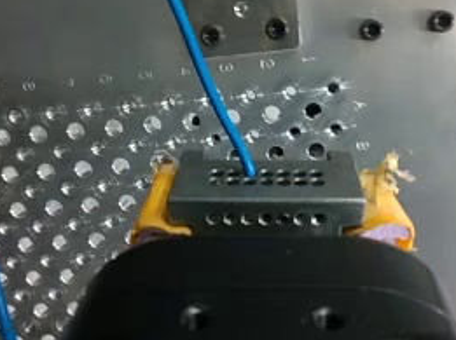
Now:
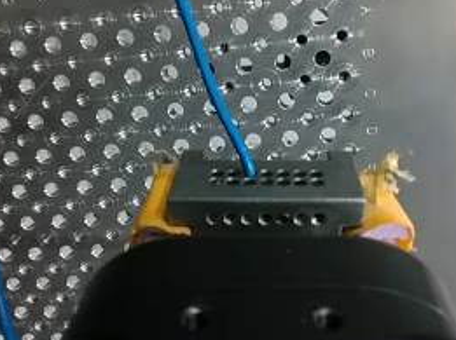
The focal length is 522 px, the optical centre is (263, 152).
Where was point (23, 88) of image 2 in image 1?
[6, 176]
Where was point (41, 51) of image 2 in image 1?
[25, 140]
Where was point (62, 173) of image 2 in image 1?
[45, 262]
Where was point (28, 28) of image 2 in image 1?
[13, 117]
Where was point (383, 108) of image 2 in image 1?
hidden
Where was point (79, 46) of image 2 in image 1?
[65, 135]
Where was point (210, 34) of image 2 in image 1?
[201, 125]
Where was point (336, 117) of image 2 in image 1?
hidden
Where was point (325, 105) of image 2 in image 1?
hidden
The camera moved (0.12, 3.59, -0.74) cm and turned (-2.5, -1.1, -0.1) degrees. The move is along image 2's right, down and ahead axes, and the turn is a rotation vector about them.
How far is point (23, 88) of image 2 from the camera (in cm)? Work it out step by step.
Match in image 1: (6, 176)
Lens distortion: small
Without the rotation = (6, 176) rotated by (2.5, 1.1, 0.1) degrees = (19, 153)
Disparity in y = 153 - 88 = 65 px
Pixels from centre = 153 - 152 = 1 px
Depth = (focal length * move down - pixels from centre * move ahead) / disparity = (522 * 3.59 - 1 * (-0.74)) / 65 = (1873.98 - (-0.74)) / 65 = 1874.72 / 65 = 28.8 cm
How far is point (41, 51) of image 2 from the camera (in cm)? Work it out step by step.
Match in image 1: (25, 140)
Lens distortion: small
Without the rotation = (25, 140) rotated by (2.5, 1.1, 0.1) degrees = (37, 117)
Disparity in y = 117 - 51 = 66 px
Pixels from centre = 117 - 152 = -35 px
Depth = (focal length * move down - pixels from centre * move ahead) / disparity = (522 * 3.59 - (-35) * (-0.74)) / 66 = (1873.98 - 25.9) / 66 = 1848.08 / 66 = 28.0 cm
